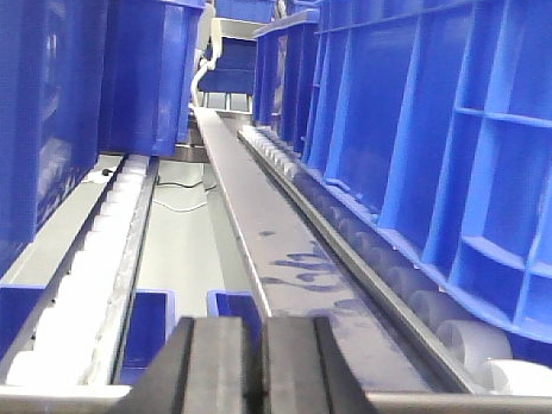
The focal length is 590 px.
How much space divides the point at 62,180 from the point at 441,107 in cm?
25.2

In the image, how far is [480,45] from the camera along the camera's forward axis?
0.262 metres

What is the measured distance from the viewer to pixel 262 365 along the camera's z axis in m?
0.095

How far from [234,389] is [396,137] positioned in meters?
0.279

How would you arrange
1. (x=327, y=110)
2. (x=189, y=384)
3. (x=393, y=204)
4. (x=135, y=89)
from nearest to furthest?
1. (x=189, y=384)
2. (x=393, y=204)
3. (x=327, y=110)
4. (x=135, y=89)

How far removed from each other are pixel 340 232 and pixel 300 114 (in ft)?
0.844

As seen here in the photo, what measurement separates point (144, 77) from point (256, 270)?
0.365 meters

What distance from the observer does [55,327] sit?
254 millimetres

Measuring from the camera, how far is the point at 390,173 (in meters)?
0.354

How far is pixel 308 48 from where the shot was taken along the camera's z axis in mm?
605

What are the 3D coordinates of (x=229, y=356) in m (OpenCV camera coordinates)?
(-0.008, 0.024, 0.097)

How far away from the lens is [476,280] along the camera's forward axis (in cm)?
26.1

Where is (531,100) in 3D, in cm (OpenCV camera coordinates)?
(9.8, -4.1, 23.4)

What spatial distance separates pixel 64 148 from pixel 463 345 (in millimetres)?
276

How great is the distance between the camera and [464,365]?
9.89 inches

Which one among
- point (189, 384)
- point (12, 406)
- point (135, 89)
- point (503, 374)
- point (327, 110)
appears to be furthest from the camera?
point (135, 89)

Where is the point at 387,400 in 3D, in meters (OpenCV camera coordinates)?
(0.032, 0.057, 0.178)

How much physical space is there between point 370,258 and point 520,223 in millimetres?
112

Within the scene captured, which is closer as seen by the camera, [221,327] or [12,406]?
[221,327]

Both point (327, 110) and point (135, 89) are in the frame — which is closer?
point (327, 110)

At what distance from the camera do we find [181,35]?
0.609 m

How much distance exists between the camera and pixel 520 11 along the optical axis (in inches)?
9.46
